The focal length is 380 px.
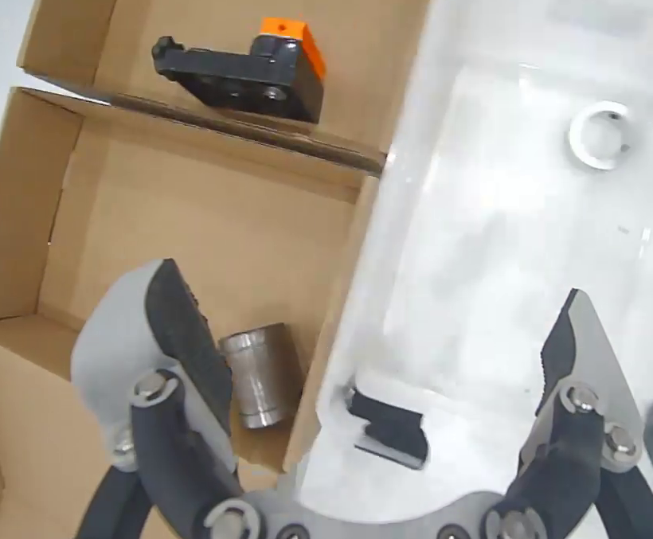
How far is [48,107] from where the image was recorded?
1.162ft

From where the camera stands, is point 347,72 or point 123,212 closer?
point 347,72

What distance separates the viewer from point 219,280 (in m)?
0.347

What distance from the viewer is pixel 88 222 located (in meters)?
0.385

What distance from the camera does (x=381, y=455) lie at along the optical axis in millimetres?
207

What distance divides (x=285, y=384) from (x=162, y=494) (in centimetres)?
22.7

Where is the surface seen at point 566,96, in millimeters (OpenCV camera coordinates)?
(180, -131, 263)

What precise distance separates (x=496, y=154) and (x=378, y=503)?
0.979 ft

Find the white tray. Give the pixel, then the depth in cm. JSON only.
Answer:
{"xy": [503, 248], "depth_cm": 27.8}

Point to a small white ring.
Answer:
(596, 134)

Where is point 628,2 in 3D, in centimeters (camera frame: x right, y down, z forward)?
(17.2, -15.5, 19.0)

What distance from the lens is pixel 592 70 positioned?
25.7 cm

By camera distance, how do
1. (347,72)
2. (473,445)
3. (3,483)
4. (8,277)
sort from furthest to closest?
(3,483) > (8,277) > (347,72) > (473,445)

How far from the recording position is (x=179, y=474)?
0.070m

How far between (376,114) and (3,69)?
0.433m

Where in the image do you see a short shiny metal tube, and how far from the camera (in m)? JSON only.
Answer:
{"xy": [255, 378], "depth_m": 0.285}

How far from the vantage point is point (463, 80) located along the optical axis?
0.283 meters

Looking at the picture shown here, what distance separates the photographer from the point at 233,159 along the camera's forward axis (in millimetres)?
342

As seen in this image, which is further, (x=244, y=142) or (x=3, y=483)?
(x=3, y=483)

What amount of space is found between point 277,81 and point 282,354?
19.6 cm
